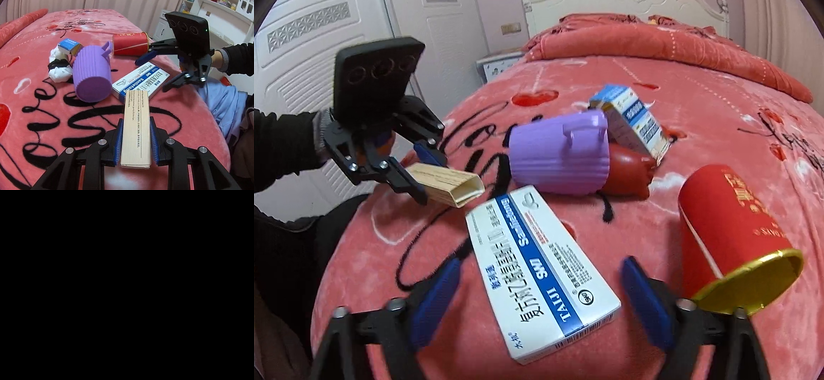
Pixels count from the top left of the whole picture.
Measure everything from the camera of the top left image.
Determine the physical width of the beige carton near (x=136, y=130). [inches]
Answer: approximately 1.0 inches
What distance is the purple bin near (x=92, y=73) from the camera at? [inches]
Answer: approximately 5.0 inches
